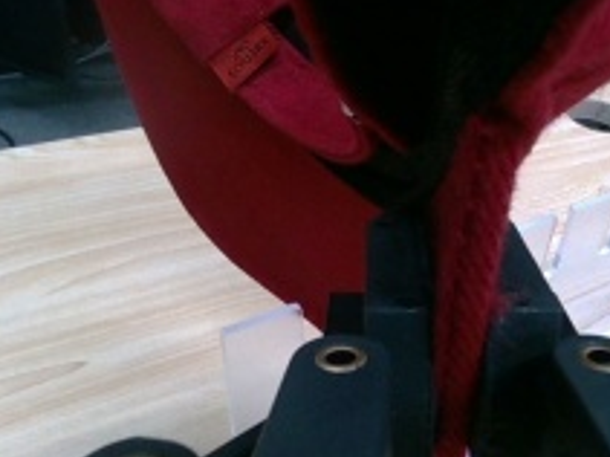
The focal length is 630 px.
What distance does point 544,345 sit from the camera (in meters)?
0.074

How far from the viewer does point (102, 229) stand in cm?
33.4

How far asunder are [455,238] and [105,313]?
245 millimetres

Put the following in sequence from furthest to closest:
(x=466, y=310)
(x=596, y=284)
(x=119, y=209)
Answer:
1. (x=119, y=209)
2. (x=596, y=284)
3. (x=466, y=310)

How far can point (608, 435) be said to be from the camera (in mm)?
56

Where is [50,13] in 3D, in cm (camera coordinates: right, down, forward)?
(-54.0, -46.2, 140.1)

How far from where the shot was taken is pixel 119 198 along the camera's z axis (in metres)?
0.355

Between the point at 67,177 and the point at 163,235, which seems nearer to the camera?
the point at 163,235

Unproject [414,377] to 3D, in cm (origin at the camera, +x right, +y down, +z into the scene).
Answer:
(1.4, 1.9, 7.7)

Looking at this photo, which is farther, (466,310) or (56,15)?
(56,15)

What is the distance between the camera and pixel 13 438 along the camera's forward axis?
24.4 cm

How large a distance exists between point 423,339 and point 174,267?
0.249 meters

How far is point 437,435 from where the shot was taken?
82 millimetres

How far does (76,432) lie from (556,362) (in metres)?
0.220

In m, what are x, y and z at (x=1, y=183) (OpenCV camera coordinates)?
(-0.164, -0.024, 0.360)

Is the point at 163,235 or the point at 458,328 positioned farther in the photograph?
the point at 163,235

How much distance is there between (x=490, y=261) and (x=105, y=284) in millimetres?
260

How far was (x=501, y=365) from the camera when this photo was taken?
7.5 cm

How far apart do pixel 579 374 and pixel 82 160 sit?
0.356 metres

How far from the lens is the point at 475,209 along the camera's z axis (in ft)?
0.229

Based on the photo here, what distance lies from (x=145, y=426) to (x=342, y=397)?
0.204 metres

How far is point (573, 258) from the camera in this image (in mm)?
277

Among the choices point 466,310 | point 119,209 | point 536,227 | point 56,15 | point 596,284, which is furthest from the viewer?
point 56,15
